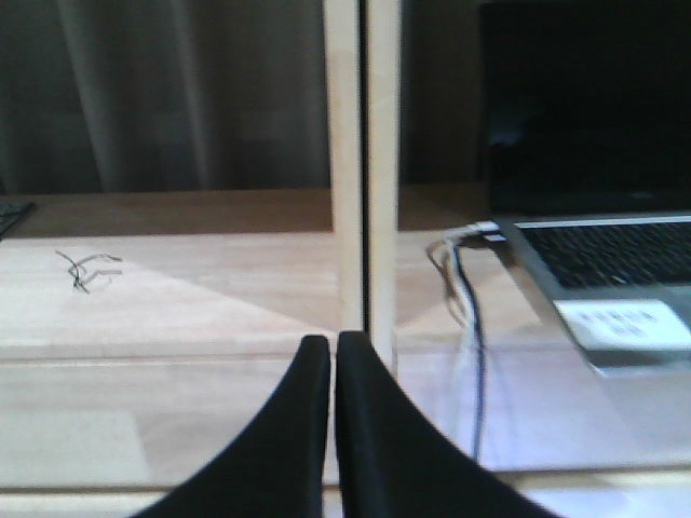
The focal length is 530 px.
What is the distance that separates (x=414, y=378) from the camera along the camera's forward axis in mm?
421

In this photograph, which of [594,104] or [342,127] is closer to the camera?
[342,127]

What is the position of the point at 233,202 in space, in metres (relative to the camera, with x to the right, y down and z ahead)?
(-0.119, -0.040, 0.639)

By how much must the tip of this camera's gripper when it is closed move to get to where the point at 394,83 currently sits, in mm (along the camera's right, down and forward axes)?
(37, -123, 205)

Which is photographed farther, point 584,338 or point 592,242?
point 592,242

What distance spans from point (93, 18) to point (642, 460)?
73.6 cm

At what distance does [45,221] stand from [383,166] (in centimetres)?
43.3

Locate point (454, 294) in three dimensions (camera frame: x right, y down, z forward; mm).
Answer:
(99, 48, 444)

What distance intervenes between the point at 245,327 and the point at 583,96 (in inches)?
16.25

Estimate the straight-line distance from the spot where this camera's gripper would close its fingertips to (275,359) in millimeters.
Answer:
296

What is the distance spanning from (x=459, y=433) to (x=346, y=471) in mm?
393

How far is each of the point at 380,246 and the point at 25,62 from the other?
1.943ft

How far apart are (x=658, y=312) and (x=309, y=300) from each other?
26.1 cm

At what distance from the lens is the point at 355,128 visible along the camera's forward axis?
0.334m

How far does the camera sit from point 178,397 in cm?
41.9

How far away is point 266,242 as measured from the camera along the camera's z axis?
21.13 inches

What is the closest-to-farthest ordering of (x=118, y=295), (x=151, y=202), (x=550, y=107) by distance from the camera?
(x=118, y=295) < (x=550, y=107) < (x=151, y=202)

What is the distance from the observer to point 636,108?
554 millimetres

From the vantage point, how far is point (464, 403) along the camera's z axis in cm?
43.2

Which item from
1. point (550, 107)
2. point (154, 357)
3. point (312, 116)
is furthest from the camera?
point (312, 116)

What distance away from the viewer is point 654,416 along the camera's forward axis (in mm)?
445

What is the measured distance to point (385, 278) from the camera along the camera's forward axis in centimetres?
38.3

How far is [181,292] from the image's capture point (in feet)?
1.498

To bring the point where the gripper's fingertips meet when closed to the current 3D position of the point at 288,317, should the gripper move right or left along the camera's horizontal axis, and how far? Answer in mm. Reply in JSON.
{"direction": "left", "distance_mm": 35}

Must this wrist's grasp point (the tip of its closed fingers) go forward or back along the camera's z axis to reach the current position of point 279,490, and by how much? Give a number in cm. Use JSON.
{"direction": "back", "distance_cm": 5.7}

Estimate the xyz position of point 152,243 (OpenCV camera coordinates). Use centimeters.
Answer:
(-18.2, 0.7, 54.1)
